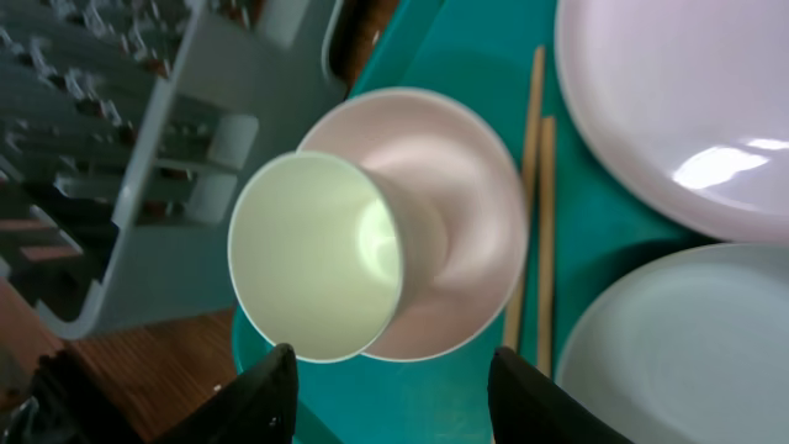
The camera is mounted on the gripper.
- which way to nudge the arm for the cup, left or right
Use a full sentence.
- The side of the gripper that the cup is on is the left.
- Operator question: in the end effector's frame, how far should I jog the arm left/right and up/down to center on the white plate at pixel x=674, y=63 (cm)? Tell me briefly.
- Shift 12.0cm to the right and 6.2cm up.
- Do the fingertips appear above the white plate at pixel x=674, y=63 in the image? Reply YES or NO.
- NO.
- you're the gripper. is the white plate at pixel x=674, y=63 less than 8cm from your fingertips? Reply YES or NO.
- NO
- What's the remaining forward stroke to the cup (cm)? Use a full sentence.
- The forward offset of the cup from the gripper's fingertips along the tool axis is 9.8cm.
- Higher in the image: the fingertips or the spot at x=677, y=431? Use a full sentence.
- The fingertips are higher in the image.
